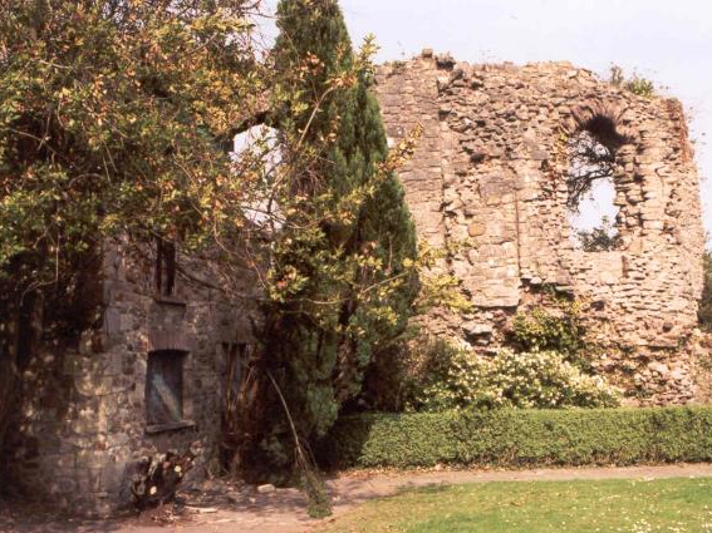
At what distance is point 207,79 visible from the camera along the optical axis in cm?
1020

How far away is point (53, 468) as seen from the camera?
41.3 feet

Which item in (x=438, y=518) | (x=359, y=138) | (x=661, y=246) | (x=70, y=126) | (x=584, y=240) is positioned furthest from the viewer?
(x=584, y=240)

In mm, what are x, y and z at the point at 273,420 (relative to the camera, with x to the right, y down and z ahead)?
(-1370, 2552, 15649)

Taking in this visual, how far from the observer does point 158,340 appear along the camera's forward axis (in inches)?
565

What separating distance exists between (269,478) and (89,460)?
3527 mm

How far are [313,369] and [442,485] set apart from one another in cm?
270

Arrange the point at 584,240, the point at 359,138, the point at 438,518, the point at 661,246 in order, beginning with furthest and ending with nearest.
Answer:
the point at 584,240 > the point at 661,246 > the point at 359,138 > the point at 438,518

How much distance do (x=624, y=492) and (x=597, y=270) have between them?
8.28 metres

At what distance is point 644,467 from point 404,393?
4.50 m

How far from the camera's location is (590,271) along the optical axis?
2043 cm

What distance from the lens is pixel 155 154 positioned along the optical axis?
9.78m

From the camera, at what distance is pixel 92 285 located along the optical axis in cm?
1270

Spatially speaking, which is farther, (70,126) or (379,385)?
(379,385)

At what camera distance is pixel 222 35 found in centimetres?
1050

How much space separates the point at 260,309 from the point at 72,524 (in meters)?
4.64

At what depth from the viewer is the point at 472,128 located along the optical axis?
20795mm

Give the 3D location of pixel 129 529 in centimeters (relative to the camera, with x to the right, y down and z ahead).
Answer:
(-274, 319, 1146)

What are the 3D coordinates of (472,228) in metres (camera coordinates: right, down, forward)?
(2.51, -0.81, 20.39)

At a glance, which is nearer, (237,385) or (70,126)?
(70,126)

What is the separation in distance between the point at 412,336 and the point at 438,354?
5.27ft

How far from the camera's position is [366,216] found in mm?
15906
